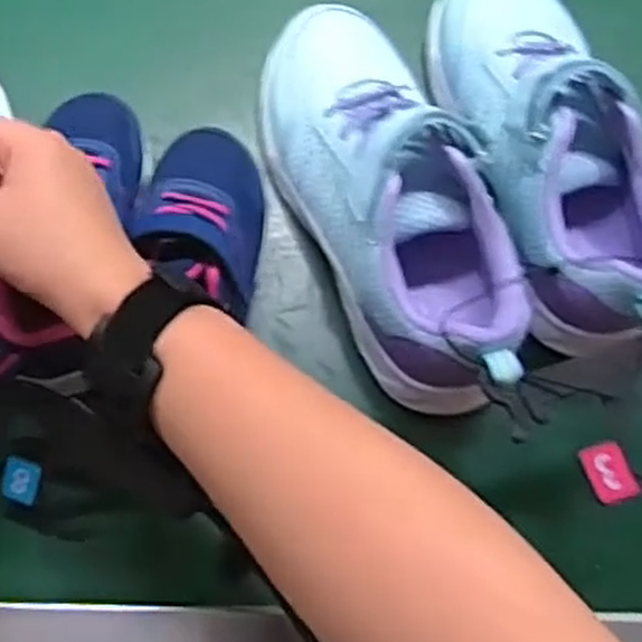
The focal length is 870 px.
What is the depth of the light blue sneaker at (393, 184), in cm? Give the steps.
Edges: (292, 17), (488, 403)
Real span parallel to the image plane ~ 23.4 cm
Apparent span = sqrt((488 - 292)**2 + (403 - 17)**2) = 433 px
Depth = focal length * real span / apparent span = 870 * 23.4 / 433 = 47.0 cm
